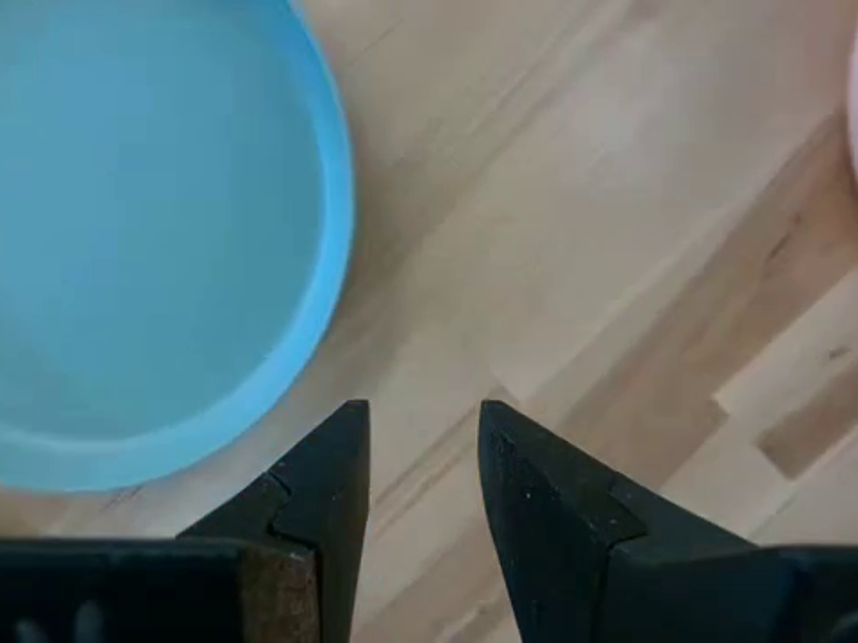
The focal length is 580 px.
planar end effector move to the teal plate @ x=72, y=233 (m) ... left: 0.11 and up: 0.02
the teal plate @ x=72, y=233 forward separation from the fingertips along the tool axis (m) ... 0.09
